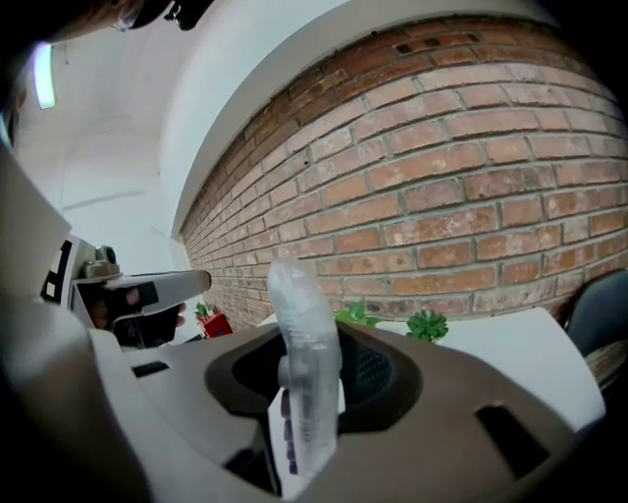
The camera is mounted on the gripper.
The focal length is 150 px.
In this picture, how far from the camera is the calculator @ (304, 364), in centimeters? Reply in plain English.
The calculator @ (304, 364) lies at roughly 7.3 cm from the camera.

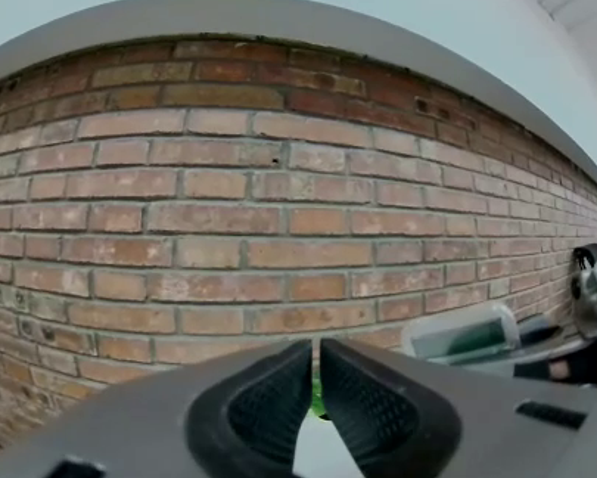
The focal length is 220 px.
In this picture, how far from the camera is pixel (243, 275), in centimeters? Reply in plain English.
Pixel (243, 275) lies at roughly 36.4 cm from the camera.

